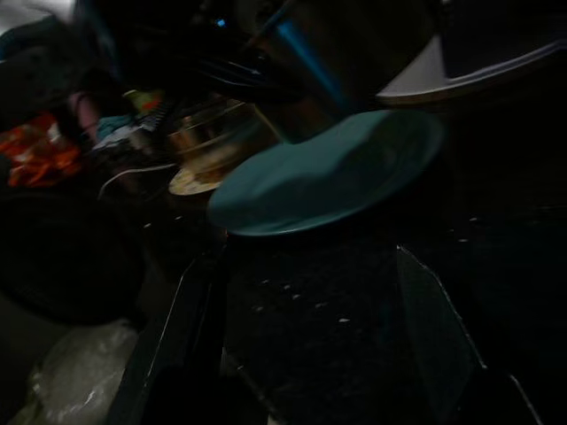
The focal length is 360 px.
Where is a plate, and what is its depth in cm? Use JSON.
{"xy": [292, 188], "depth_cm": 33.4}
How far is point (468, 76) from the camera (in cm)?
38.7
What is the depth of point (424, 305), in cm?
8.8
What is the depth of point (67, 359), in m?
0.914
